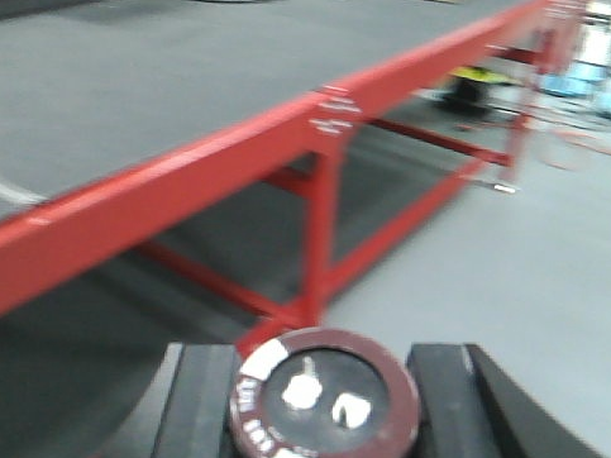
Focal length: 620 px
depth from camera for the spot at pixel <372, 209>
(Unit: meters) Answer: 2.3
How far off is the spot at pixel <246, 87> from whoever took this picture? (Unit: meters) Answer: 1.0
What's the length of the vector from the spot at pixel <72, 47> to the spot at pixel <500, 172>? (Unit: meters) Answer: 1.9
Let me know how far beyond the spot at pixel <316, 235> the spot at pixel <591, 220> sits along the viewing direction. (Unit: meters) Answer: 1.1
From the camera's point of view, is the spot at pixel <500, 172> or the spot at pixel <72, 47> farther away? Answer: spot at pixel <500, 172>
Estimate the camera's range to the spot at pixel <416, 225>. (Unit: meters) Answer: 2.2
